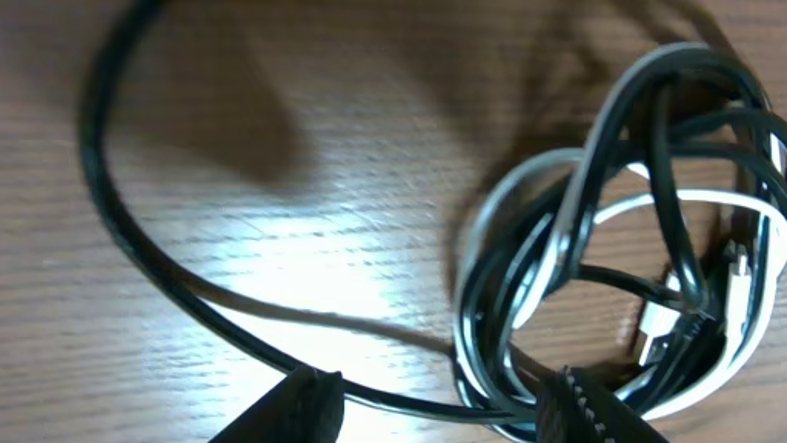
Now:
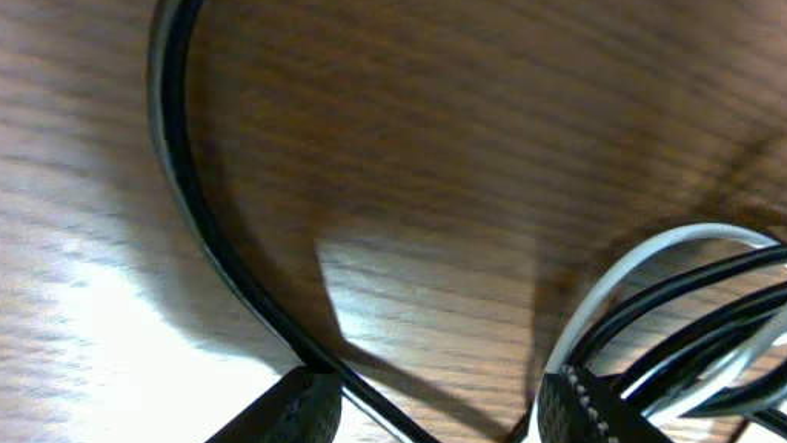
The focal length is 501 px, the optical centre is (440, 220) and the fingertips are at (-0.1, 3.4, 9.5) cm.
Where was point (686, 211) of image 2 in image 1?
[515, 141]
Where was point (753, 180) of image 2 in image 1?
[550, 103]
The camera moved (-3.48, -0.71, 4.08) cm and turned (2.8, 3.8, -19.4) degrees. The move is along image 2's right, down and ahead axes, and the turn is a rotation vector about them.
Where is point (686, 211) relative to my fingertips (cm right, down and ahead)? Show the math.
In image 1: (515, 141)
Lens distortion: small
Without the rotation = (515, 141) rotated by (-2.8, -3.8, 19.4) degrees = (499, 189)
Shift in x = 499 − 686 = -187 px
Pixels from centre = 499 − 440 = 59 px
Depth = (focal length × move right − pixels from centre × move ahead) ÷ shift = (501 × (-3.48) − 59 × 4.08) ÷ (-187) = (-1743.48 − 240.72) ÷ (-187) = -1984.2 ÷ (-187) = 10.6 cm
Right of the camera = (x − centre x) × depth ÷ focal length = (686 − 440) × 10.6 ÷ 501 = 5.2 cm
Down from the camera = (y − centre y) × depth ÷ focal length = (211 − 220) × 10.6 ÷ 501 = -0.2 cm
From the fingertips = (right, down, depth) − fingertips = (5.2, -0.2, 10.6) − (-0.1, 3.4, 9.5) = (5.3, -3.6, 1.1) cm
Between the fingers? no
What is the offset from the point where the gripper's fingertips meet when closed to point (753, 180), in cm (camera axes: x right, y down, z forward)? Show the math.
In image 1: (550, 103)
Lens distortion: small
Without the rotation = (550, 103) rotated by (-2.8, -3.8, 19.4) degrees = (543, 166)
Shift in x = 543 − 753 = -210 px
Pixels from centre = 543 − 440 = 103 px
Depth = (focal length × move right − pixels from centre × move ahead) ÷ shift = (501 × (-3.48) − 103 × 4.08) ÷ (-210) = (-1743.48 − 420.24) ÷ (-210) = -2163.72 ÷ (-210) = 10.3 cm
Right of the camera = (x − centre x) × depth ÷ focal length = (753 − 440) × 10.3 ÷ 501 = 6.4 cm
Down from the camera = (y − centre y) × depth ÷ focal length = (180 − 220) × 10.3 ÷ 501 = -0.8 cm
From the fingertips = (right, down, depth) − fingertips = (6.4, -0.8, 10.3) − (-0.1, 3.4, 9.5) = (6.5, -4.2, 0.8) cm
Between the fingers? no
